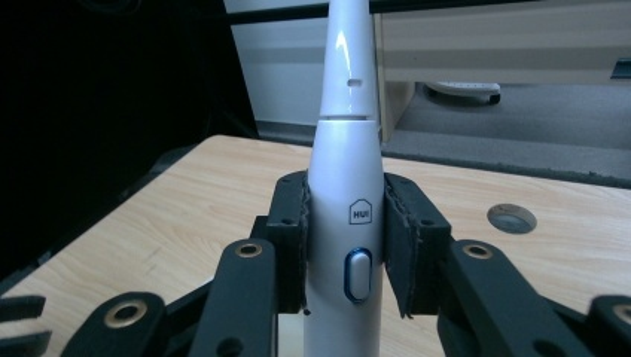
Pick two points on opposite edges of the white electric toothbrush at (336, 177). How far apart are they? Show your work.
Physical span ≈ 2.1 cm
Opposite edges: (308, 177), (383, 179)
Span in pixels = sqrt((383 - 308)^2 + (179 - 177)^2) = 75 px
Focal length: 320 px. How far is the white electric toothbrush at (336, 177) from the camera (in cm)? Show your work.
Depth = focal length * physical span / span in pixels = 320 * 2.1 / 75 = 9.0 cm
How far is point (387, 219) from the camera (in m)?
0.091
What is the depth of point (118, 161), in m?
1.078
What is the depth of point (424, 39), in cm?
123.1
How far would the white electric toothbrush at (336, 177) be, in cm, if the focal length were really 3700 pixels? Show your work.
Depth = focal length * physical span / span in pixels = 3700 * 2.1 / 75 = 103.6 cm
